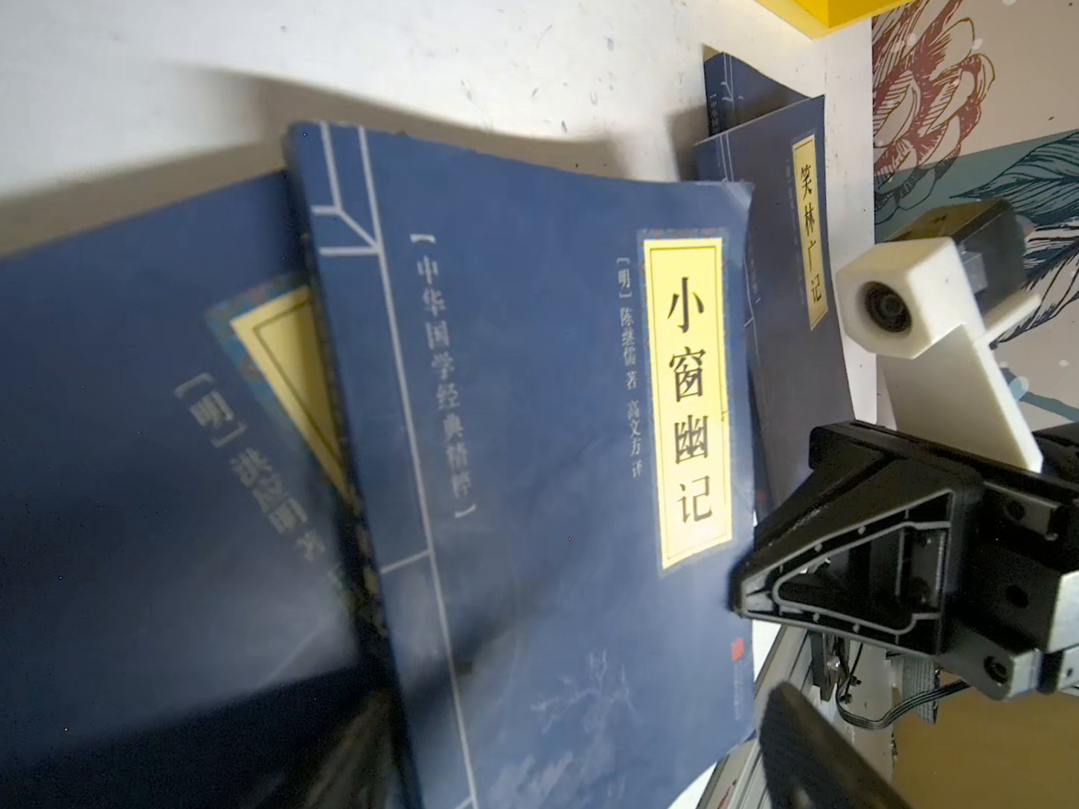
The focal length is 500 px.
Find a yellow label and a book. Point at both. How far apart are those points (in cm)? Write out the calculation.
Yellow label: pixel (684, 318), depth ≈ 14.3 cm
Book: pixel (530, 299), depth ≈ 10.6 cm
Offset in the image plane ≈ 4.1 cm
Depth offset = 14.3 - 10.6 = 3.7 cm
Total distance = √(offset in the image plane² + depth offset²) = √(4.1² + 3.7²) = 5.5 cm
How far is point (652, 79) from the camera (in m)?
0.18
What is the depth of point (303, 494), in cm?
8.1
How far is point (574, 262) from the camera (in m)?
0.11
